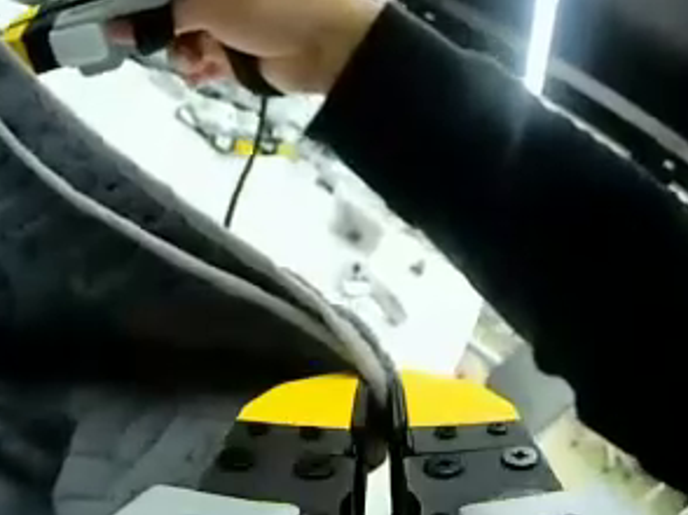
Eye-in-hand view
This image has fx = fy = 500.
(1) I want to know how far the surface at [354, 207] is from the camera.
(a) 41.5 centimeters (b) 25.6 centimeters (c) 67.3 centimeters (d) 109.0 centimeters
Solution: d
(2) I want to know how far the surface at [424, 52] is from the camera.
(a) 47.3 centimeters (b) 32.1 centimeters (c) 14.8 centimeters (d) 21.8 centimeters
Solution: d
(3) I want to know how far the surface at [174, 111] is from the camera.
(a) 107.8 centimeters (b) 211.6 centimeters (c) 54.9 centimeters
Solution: a
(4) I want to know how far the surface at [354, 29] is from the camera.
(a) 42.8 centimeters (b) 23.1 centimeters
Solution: b
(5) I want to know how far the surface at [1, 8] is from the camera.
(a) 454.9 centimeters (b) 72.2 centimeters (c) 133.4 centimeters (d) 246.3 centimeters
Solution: b
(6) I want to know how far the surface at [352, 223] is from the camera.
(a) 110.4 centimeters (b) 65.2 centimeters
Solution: a
